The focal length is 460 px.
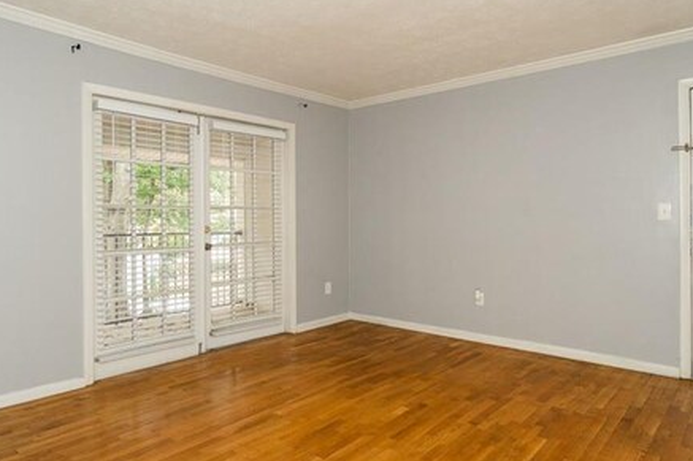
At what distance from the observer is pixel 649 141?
3572mm

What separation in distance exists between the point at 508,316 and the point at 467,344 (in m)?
0.50

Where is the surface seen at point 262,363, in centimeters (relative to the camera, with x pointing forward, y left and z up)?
(410, 72, -116)

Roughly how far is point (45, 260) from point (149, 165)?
42.1 inches

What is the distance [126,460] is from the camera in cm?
253

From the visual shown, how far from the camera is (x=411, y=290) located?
520cm

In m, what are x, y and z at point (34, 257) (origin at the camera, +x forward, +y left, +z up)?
(3.39, 2.21, -0.18)

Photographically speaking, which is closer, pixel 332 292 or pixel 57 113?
pixel 57 113

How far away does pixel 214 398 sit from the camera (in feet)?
11.0

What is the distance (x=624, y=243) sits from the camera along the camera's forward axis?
3729mm

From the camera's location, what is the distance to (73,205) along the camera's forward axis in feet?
11.7

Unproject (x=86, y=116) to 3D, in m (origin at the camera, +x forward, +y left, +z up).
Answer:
(3.60, 1.98, 0.88)

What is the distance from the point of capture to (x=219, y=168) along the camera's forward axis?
14.7ft

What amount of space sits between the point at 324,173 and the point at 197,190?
1.63 meters

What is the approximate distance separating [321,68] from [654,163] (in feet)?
9.92

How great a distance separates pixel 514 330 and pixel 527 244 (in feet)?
2.76

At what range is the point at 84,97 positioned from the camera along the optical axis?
359cm

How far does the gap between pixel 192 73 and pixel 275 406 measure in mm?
2979

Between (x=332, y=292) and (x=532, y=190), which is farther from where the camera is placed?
(x=332, y=292)

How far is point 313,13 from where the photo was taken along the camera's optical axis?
316 centimetres

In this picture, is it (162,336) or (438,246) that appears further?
(438,246)

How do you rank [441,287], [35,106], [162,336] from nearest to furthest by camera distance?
[35,106] → [162,336] → [441,287]

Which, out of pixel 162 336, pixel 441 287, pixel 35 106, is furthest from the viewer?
pixel 441 287
